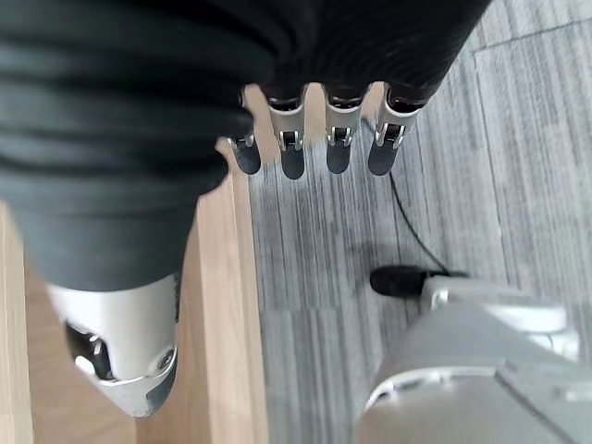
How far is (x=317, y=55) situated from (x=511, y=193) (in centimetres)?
62.2

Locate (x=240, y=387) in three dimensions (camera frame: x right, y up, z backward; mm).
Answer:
(-94, -336, -657)

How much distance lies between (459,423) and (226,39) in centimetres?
13.4

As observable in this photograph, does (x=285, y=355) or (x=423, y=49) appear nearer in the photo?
(x=423, y=49)

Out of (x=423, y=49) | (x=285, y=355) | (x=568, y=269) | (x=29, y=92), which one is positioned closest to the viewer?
(x=29, y=92)

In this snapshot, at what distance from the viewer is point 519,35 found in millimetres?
528

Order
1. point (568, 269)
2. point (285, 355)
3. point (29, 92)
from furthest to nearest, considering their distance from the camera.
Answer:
1. point (285, 355)
2. point (568, 269)
3. point (29, 92)

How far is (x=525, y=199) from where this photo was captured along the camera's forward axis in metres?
0.521

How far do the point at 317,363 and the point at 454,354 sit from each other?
55.1 centimetres

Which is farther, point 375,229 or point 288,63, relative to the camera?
point 375,229

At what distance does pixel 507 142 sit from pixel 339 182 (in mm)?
314

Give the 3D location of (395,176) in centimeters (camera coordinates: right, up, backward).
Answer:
(23.7, 12.8, -60.8)

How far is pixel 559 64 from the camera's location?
1.656ft

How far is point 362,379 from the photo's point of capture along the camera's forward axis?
0.615 metres

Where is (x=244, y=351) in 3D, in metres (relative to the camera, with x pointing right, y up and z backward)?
(-0.083, -0.255, -0.654)

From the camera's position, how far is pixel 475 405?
0.358 feet

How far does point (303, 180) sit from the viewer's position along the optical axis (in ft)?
2.261

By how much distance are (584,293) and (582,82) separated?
364mm

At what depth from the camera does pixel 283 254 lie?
70.3 cm

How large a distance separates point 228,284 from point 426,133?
1.752 ft

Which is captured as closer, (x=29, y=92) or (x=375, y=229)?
(x=29, y=92)

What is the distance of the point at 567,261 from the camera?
0.495m

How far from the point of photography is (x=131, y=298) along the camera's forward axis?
0.205 ft
